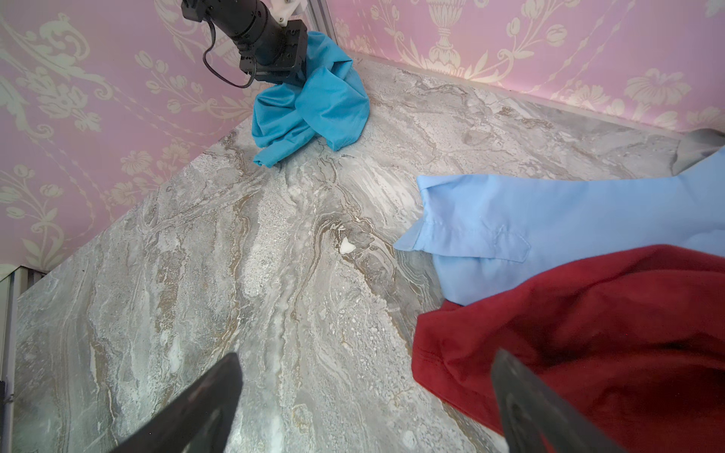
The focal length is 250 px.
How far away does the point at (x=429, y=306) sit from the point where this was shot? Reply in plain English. The point at (x=429, y=306) appears at a camera distance of 24.6 cm.
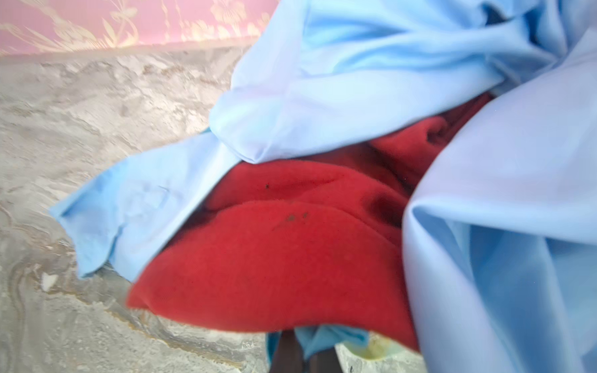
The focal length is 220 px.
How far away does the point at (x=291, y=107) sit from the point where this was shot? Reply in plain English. The point at (x=291, y=107) appears at a camera distance of 16.0 cm.
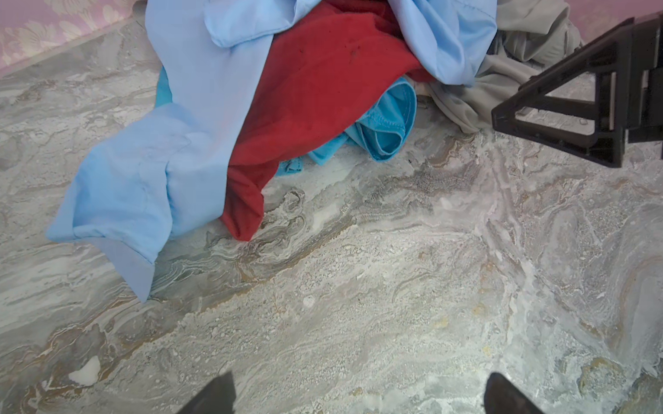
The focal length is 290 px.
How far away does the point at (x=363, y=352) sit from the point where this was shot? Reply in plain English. The point at (x=363, y=352) appears at a camera distance of 25.1 cm.
